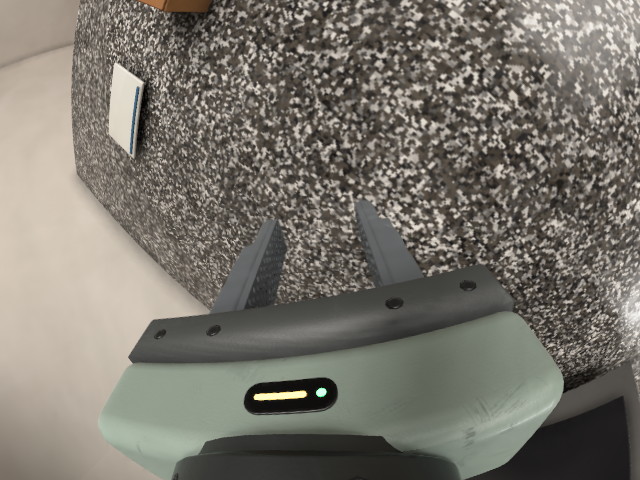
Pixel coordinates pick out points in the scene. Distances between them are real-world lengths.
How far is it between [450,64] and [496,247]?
18.0 centimetres

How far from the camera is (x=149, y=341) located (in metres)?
0.071

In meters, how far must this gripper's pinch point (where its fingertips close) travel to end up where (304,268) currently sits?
0.192

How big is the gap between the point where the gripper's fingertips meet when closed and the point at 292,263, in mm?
197

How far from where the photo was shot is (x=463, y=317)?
0.057m

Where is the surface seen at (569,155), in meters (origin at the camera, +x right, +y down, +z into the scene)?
(0.217, -0.073, 0.163)

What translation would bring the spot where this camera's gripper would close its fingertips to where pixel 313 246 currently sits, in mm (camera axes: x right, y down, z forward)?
(-8, 17, 156)

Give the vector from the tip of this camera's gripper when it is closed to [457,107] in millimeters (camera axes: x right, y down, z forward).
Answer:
(114, -100, 5)

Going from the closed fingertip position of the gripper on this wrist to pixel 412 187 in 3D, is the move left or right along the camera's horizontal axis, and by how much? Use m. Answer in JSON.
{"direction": "right", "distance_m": 0.088}

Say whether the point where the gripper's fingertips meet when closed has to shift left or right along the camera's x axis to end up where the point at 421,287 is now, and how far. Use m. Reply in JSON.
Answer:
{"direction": "right", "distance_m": 0.028}

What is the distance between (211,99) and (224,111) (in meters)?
0.024

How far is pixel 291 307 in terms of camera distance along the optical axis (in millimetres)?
75

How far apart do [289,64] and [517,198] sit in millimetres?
246

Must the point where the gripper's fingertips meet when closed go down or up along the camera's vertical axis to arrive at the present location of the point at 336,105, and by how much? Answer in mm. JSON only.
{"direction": "up", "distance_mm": 114}

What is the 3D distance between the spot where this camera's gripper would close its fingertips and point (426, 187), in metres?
0.122

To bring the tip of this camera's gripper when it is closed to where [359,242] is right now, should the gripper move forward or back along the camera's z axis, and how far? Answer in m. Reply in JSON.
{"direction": "forward", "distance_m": 0.124}

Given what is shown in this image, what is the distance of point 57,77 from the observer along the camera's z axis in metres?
0.662

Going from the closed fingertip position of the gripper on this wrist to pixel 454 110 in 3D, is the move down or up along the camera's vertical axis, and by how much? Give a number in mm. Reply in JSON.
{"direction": "up", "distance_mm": 98}

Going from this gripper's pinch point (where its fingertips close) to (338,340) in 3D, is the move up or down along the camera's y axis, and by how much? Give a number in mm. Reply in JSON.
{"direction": "down", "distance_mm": 32}

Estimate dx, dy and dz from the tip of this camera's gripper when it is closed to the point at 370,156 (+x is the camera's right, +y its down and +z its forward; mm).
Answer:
(48, -69, 63)
